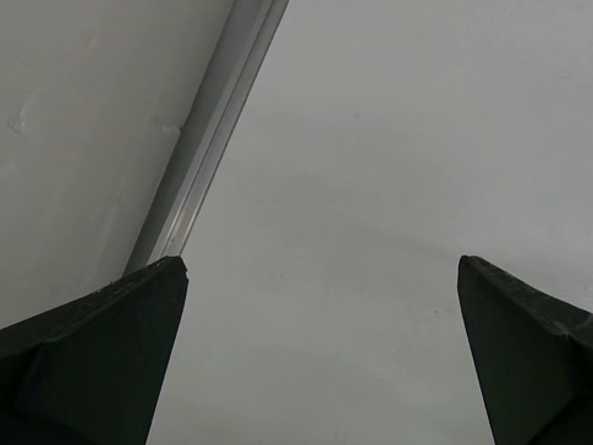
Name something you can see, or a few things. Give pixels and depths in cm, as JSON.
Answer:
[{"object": "metal rail", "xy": [229, 98], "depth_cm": 46.4}]

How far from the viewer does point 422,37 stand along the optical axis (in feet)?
1.240

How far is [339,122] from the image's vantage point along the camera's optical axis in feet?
1.226

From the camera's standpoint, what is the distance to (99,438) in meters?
0.101

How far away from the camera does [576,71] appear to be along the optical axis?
32.5cm

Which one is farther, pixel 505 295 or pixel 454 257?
pixel 454 257

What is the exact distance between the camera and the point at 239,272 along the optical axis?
356 millimetres

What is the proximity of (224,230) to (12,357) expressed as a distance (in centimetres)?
29.5

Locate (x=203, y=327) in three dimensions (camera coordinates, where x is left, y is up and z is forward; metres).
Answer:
(0.066, -0.075, 0.349)

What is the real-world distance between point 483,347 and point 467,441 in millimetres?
184

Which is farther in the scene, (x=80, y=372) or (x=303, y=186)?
(x=303, y=186)

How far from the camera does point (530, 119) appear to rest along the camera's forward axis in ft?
1.063

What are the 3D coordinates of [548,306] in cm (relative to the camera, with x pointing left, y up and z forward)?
(-5.2, -1.7, 9.5)

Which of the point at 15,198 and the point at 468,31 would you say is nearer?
the point at 15,198

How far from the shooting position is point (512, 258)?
0.296 metres

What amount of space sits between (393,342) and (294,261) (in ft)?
0.297

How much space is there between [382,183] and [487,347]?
9.27 inches

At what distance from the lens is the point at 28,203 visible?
1.158 feet
